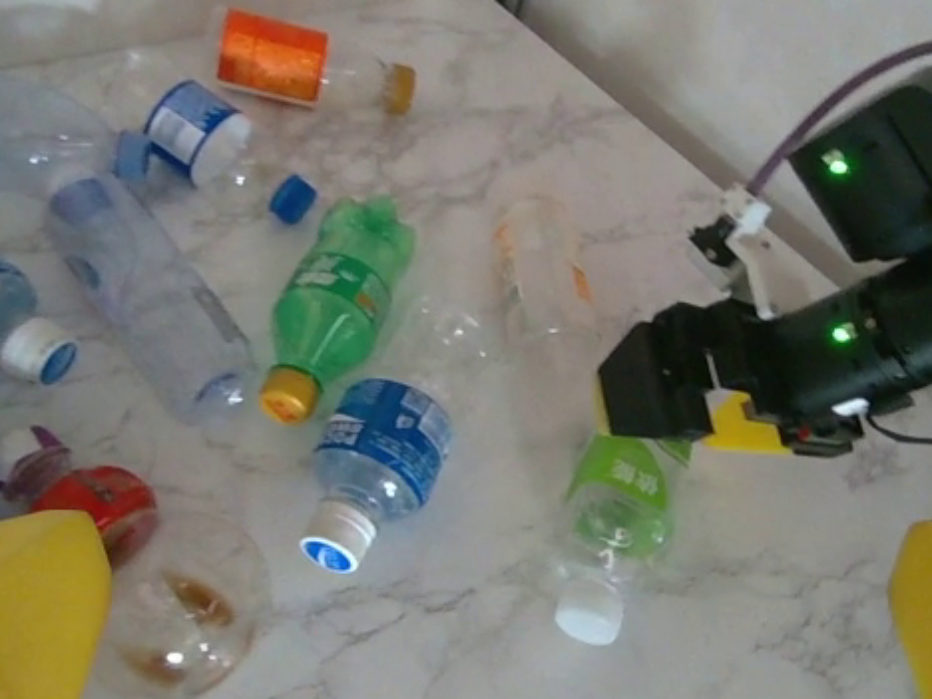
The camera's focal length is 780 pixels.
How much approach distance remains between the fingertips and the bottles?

33.2 centimetres

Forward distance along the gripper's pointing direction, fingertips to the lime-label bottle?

24.1 centimetres

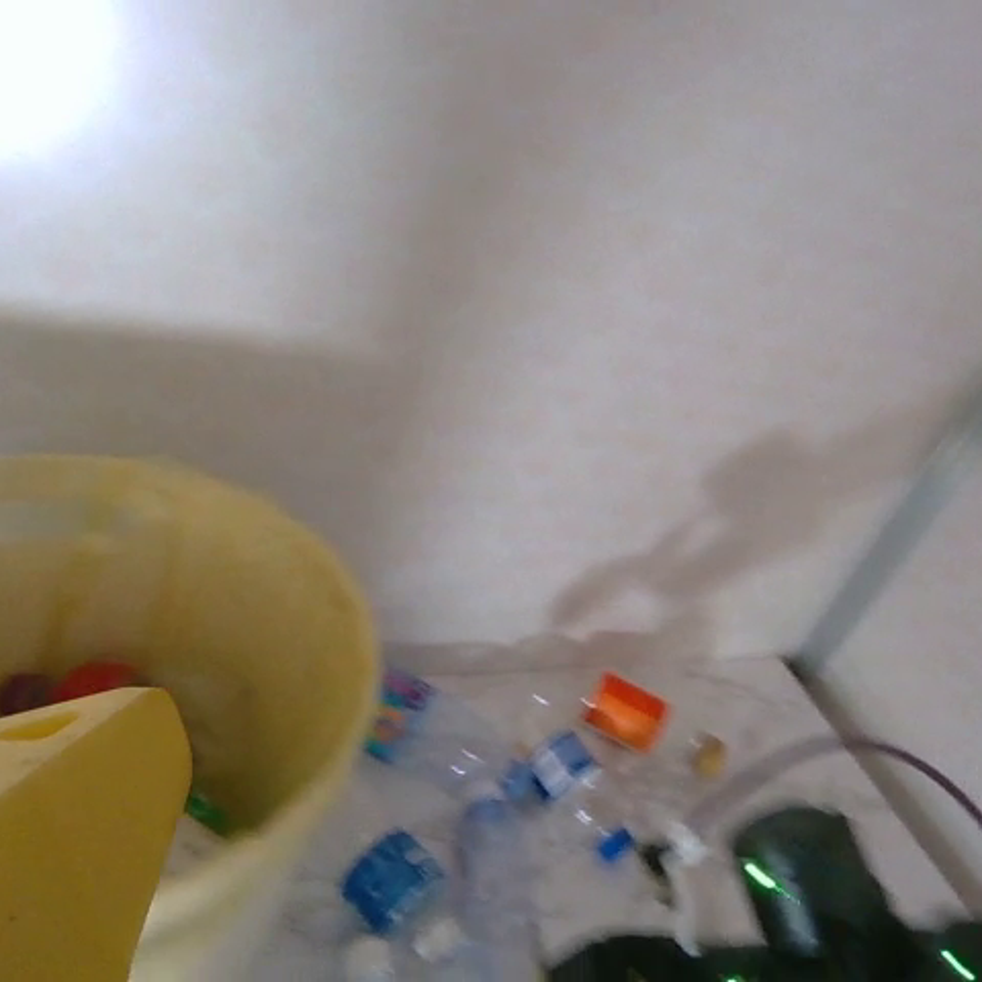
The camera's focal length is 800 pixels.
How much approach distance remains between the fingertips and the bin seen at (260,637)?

28.4 centimetres

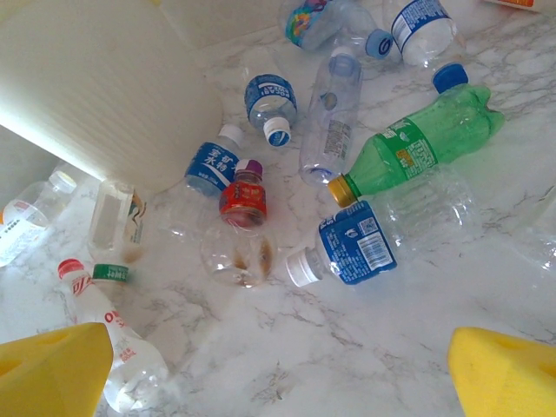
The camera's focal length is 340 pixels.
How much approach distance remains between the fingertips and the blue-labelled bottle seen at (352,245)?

16.6 centimetres

